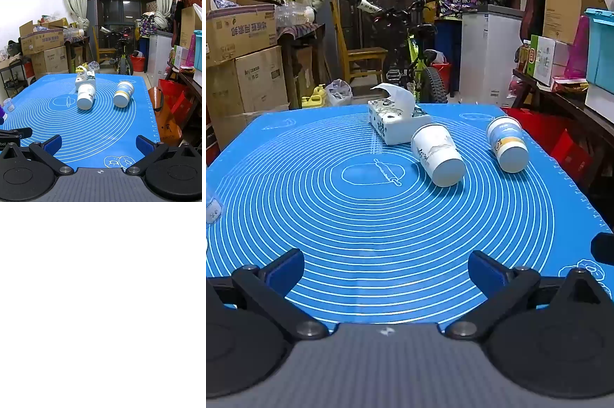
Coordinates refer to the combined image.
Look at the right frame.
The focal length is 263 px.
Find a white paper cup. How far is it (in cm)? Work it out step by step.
Position in the image: (437, 156)
Opposite edges: (421, 164), (456, 146)
Span in the image = sqrt((456 - 421)^2 + (164 - 146)^2) = 39 px
Real span: about 5.4 cm
Depth = focal length * real span / span in the image = 263 * 5.4 / 39 = 36.4 cm
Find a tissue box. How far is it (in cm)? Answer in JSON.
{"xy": [396, 118], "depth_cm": 44.2}
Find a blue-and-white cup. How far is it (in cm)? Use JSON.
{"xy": [507, 144], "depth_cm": 36.2}
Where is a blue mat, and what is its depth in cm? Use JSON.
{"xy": [373, 227], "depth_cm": 30.0}
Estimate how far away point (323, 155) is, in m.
0.446
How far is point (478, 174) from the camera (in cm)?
38.3
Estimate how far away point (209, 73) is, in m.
0.848
